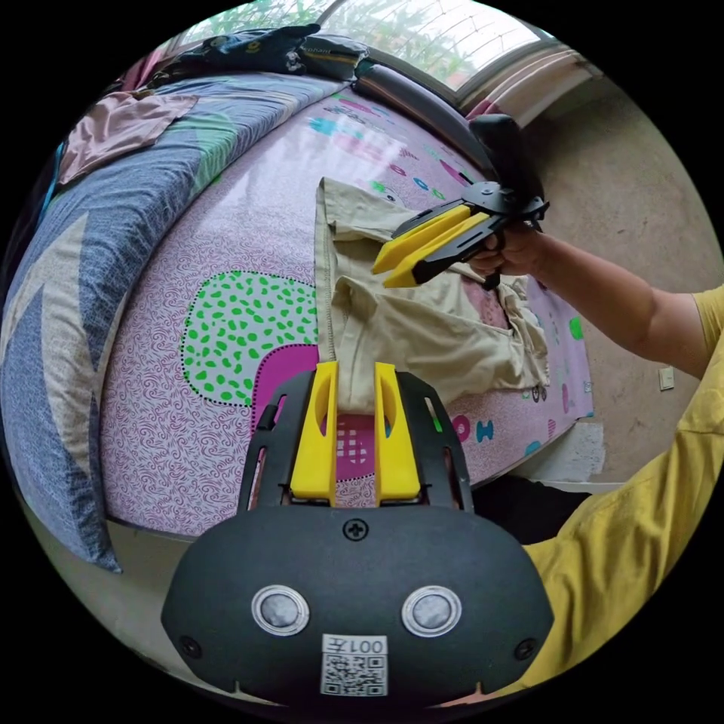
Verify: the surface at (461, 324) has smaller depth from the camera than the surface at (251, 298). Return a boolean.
false
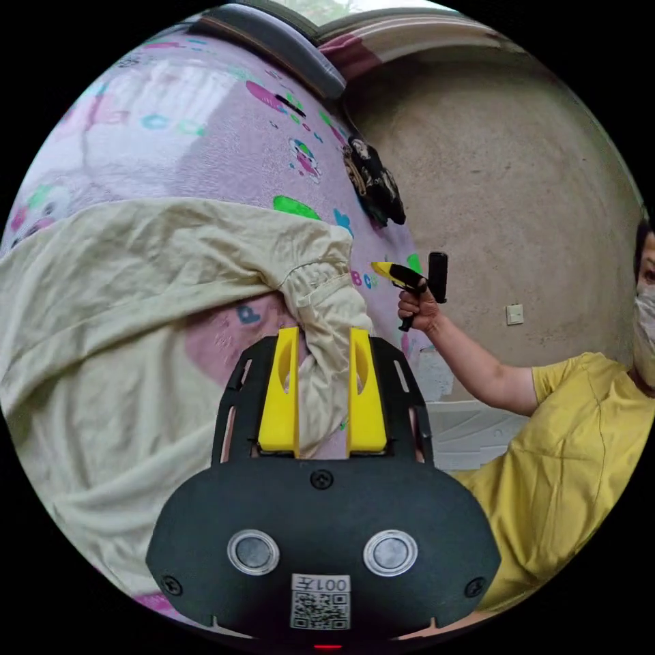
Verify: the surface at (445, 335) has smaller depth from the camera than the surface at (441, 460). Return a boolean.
true
